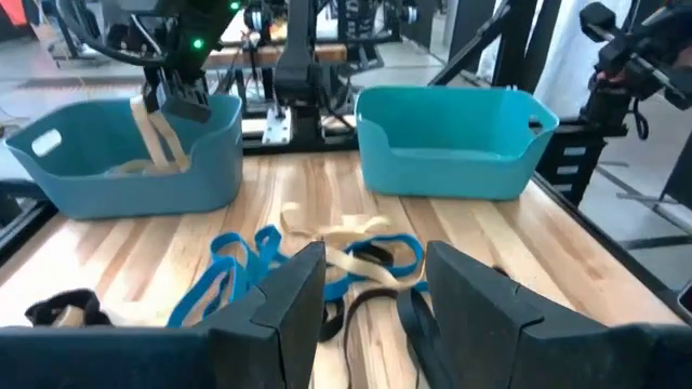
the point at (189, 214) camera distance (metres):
0.494
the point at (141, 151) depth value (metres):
0.601
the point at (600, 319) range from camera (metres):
0.342
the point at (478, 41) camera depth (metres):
0.579
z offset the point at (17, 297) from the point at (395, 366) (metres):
0.064
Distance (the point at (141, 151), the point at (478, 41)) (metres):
0.602
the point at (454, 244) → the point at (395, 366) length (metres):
0.186
